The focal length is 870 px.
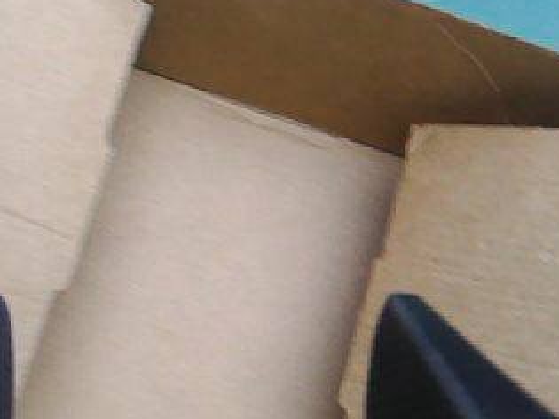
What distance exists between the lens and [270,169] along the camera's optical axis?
1.352 ft

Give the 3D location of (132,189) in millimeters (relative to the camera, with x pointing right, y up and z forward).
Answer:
(-67, 9, 398)

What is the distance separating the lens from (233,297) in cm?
39.5

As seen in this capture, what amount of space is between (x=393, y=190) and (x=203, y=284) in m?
0.101

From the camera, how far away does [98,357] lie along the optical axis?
379 millimetres

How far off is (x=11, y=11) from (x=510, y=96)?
186 mm

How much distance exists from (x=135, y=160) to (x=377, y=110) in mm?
112

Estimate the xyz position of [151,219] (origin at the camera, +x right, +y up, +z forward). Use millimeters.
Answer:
(-58, -5, 397)

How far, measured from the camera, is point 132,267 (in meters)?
0.390

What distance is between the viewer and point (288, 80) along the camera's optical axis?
1.244ft

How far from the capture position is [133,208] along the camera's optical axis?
0.396 m

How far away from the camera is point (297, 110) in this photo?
1.333 feet

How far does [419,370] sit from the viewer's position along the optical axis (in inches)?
4.10

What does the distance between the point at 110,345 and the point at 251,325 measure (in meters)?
0.062

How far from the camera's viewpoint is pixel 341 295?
40.3 centimetres

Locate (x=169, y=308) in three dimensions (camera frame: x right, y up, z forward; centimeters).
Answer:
(-4.8, -4.3, 38.9)

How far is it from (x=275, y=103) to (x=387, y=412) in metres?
0.297
